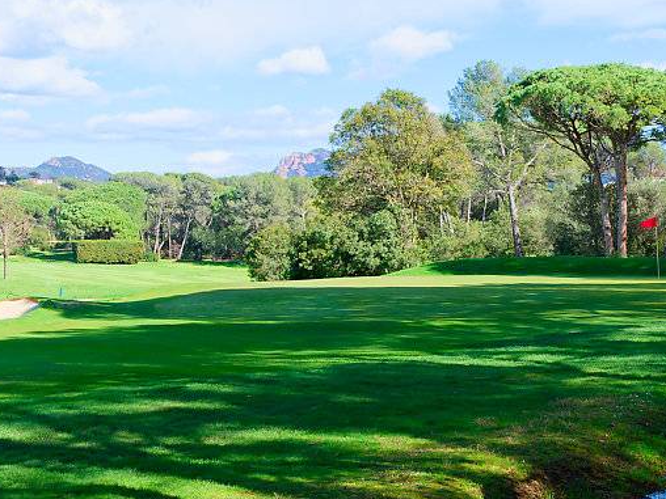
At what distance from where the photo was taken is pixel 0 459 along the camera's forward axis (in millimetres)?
10288

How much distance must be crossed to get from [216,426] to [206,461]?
1.58m

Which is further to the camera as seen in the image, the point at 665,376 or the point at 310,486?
the point at 665,376

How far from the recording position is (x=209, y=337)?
2405cm

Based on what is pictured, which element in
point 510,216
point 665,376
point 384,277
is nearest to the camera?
point 665,376

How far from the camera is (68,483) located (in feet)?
31.0

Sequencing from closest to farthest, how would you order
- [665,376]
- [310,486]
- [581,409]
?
[310,486]
[581,409]
[665,376]

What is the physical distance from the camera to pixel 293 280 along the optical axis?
58325mm

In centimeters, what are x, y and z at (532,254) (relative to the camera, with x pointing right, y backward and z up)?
(1445, -7189, -38)

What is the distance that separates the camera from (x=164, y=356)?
19.7 m

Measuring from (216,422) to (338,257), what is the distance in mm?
49575

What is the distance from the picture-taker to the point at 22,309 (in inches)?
1737

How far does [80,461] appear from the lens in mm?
10290

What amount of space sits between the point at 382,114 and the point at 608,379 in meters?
56.1

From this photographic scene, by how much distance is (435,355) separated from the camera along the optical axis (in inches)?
760

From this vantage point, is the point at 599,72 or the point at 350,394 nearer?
the point at 350,394

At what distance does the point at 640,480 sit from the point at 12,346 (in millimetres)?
15271

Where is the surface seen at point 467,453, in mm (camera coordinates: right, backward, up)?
(1493, -11057, -2270)

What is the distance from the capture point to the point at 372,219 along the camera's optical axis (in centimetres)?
6218

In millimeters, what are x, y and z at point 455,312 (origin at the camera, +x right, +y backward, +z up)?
(3673, -29844, -1885)

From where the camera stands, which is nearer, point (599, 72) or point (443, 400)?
point (443, 400)

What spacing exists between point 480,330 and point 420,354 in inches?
213

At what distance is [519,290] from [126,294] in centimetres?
2621
